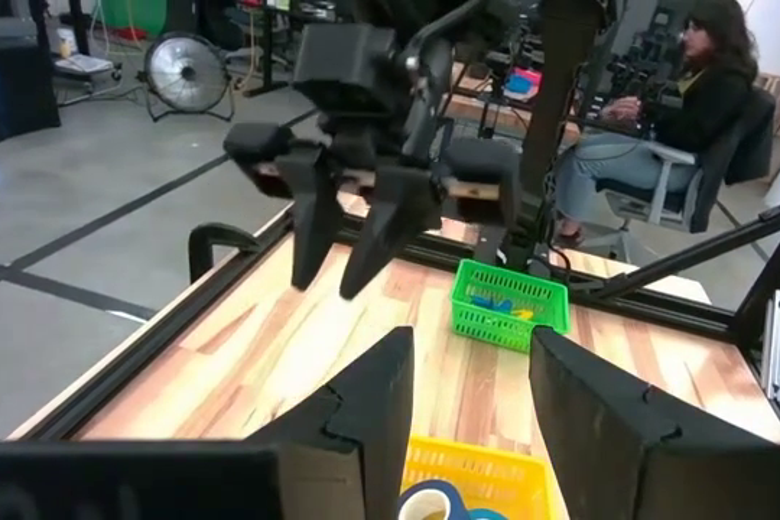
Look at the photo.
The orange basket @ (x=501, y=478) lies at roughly 15.9in from the camera.
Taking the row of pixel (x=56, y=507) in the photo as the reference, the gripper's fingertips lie above it.
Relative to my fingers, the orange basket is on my right.
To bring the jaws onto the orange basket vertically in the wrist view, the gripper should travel 10.2in down.
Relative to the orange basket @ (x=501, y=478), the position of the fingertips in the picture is higher.
